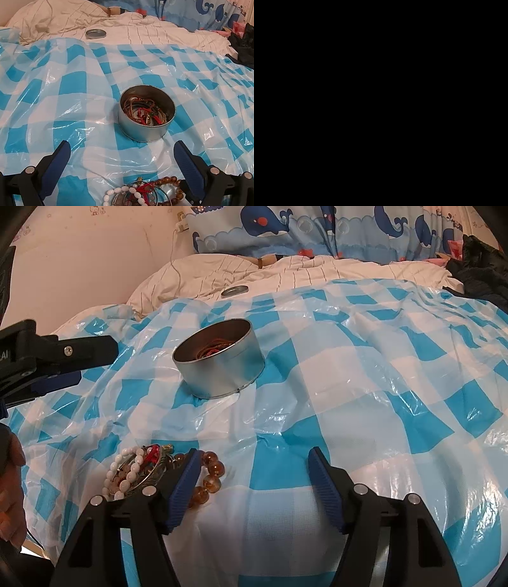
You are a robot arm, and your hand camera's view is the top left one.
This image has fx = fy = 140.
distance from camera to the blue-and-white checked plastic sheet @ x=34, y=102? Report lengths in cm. Around 22.5 centimeters.
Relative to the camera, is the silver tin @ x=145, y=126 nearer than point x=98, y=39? Yep.
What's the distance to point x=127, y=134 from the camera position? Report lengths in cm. Around 23.2 centimeters.
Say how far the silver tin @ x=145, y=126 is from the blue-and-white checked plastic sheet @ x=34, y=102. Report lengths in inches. Around 8.5 inches.
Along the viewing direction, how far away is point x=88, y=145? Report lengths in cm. Around 20.4 centimeters.
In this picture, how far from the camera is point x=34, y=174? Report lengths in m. Around 0.060 meters.
